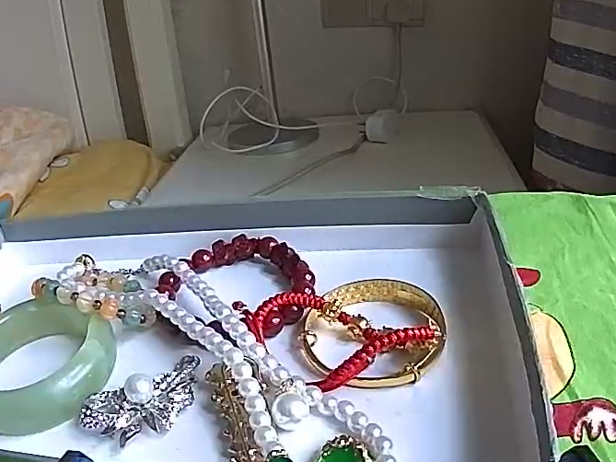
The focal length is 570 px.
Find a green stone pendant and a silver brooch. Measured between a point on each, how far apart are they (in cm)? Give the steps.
Green stone pendant: pixel (342, 459), depth: about 18.3 cm
Silver brooch: pixel (147, 401), depth: about 20.6 cm
Difference across the image: about 7.4 cm
Depth difference = 20.6 - 18.3 = 2.3 cm
Distance = sqrt(difference across the image^2 + depth difference^2) = sqrt(7.4^2 + 2.3^2) = 7.7 cm
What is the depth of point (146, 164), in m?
0.883
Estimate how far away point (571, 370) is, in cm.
21.4
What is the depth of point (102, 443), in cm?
20.1
